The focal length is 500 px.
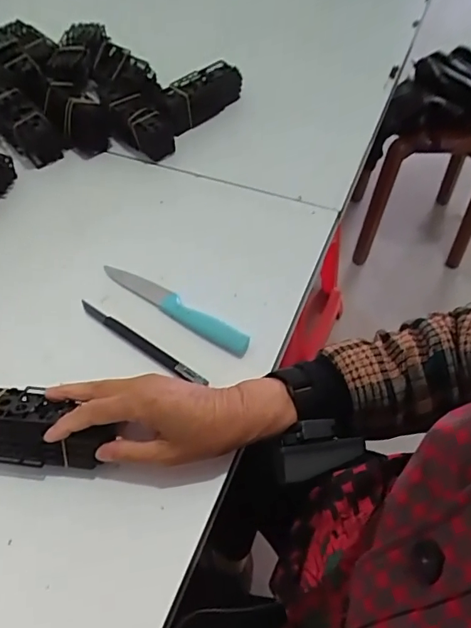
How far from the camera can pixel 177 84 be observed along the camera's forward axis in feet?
2.258

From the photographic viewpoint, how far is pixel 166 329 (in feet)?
1.610

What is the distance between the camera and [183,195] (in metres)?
0.632

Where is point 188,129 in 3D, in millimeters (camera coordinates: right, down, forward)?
(-65, -256, 695)

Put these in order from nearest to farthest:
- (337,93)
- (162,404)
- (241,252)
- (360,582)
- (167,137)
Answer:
1. (360,582)
2. (162,404)
3. (167,137)
4. (241,252)
5. (337,93)

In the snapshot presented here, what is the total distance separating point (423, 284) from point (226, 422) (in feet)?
4.480

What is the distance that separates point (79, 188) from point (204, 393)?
14.85 inches

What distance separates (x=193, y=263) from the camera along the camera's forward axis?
74.2cm

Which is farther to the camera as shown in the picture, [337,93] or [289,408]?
[337,93]

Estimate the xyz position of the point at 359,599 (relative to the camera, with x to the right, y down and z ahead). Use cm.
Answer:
(7.4, 17.1, 30.1)

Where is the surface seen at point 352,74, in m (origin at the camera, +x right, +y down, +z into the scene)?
(0.245, -0.503, 1.053)

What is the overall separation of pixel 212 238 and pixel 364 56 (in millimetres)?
629

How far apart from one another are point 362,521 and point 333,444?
0.569 feet

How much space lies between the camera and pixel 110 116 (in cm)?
66.2

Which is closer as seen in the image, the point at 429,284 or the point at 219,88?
the point at 219,88

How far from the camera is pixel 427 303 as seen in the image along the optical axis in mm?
1572

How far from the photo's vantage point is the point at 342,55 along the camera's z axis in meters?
0.980

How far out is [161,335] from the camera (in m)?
0.486

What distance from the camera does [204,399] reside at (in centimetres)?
38.4

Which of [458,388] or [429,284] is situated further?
[429,284]

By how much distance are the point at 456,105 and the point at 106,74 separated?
2.946 ft

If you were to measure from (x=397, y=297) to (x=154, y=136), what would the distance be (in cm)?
113.7

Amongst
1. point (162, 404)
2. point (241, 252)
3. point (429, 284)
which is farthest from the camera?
point (429, 284)
